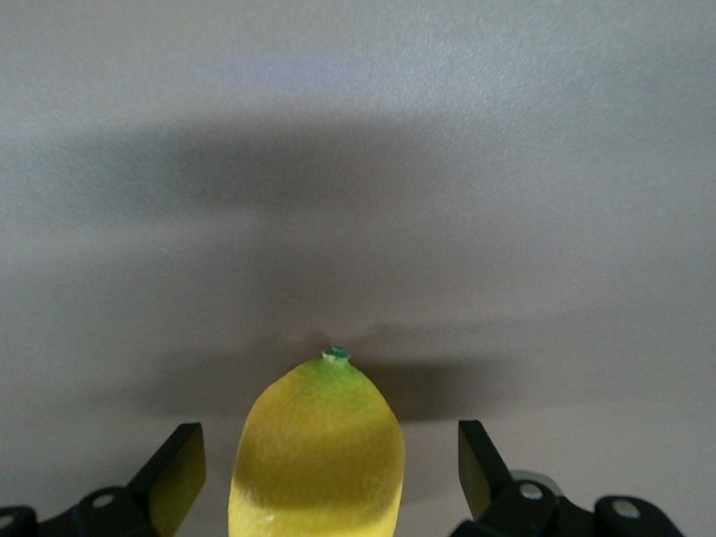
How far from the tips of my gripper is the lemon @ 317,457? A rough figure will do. 0.03 m.
